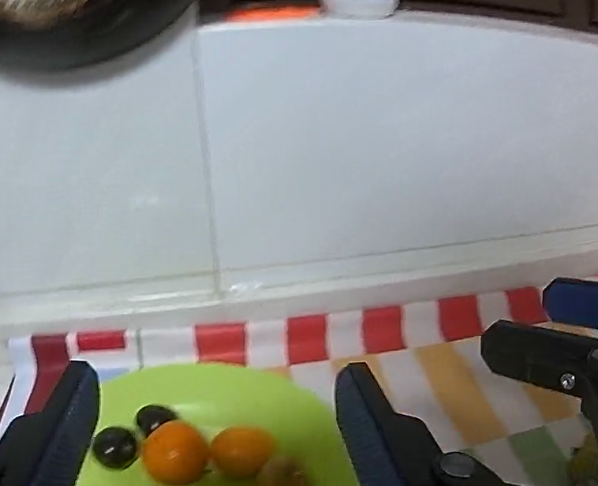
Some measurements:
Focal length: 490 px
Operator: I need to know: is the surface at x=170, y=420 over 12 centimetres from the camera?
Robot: Yes.
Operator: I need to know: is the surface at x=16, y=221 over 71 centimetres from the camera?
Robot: No.
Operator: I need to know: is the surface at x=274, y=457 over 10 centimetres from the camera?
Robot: Yes.
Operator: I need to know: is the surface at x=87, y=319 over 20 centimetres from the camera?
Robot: Yes.
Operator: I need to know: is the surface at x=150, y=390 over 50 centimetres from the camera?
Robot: No.
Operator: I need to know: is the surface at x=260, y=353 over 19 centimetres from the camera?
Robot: Yes.
